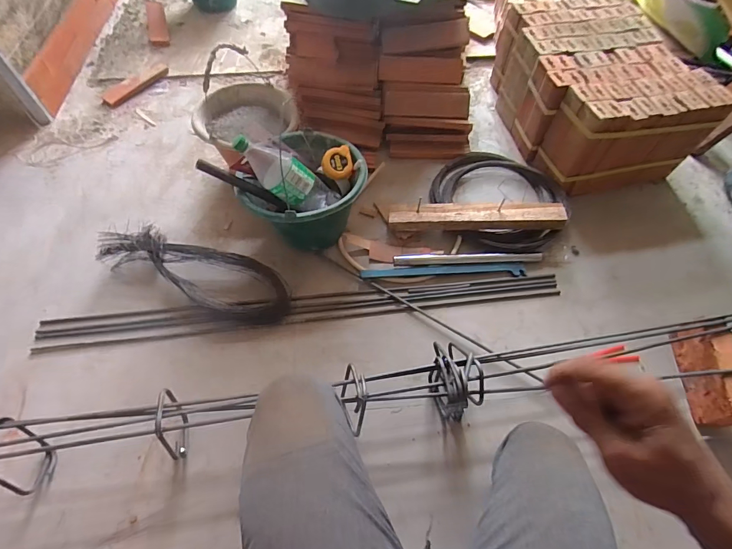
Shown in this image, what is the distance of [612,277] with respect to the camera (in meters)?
0.874

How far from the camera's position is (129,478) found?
27.22 inches

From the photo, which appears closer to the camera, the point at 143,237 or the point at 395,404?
the point at 395,404

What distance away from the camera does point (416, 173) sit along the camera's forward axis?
1.058 m

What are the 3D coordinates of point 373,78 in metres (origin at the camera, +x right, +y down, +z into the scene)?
(0.021, -0.525, 1.048)

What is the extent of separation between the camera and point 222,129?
969 mm

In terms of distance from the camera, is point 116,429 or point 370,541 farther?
point 116,429

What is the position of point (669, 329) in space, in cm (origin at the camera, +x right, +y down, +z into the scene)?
(62.6, 11.4, 80.9)

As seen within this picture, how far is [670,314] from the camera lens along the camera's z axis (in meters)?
0.823

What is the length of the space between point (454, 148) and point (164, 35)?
1.141 metres

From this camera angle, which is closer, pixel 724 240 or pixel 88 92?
pixel 724 240

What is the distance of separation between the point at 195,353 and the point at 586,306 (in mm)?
845

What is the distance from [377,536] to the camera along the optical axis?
442 mm

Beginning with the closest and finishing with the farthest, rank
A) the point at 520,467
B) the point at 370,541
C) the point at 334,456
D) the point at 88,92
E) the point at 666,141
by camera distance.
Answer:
the point at 370,541 → the point at 334,456 → the point at 520,467 → the point at 666,141 → the point at 88,92

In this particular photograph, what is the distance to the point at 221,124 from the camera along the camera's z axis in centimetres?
98.3

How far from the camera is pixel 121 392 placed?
0.768m

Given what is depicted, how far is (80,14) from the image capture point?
4.521 feet

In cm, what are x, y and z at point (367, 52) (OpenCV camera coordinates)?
(0.4, -57.6, 102.0)

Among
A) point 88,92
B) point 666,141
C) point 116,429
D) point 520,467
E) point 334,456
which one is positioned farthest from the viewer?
point 88,92

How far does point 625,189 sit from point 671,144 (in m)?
0.128

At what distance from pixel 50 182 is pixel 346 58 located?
884 millimetres

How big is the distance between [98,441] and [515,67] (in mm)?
1283

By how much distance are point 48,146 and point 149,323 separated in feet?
2.418
